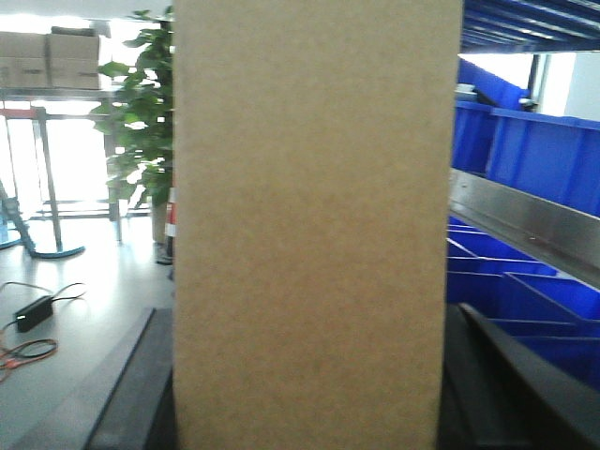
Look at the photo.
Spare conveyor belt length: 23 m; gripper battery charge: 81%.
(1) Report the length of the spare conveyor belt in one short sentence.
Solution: The spare conveyor belt is 23 m long.
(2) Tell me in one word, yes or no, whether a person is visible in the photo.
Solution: No
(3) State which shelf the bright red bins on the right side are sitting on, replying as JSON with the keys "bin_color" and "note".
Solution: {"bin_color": "blue", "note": "The bins on the right are blue, not red; the upper ones sit behind a grey metal shelf edge."}
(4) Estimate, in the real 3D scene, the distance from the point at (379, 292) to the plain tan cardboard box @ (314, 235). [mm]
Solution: About 15 millimetres
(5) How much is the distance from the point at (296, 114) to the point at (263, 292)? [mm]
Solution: About 49 millimetres
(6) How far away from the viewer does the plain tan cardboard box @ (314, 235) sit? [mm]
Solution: About 83 millimetres
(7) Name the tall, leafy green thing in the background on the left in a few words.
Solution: A leafy potted plant
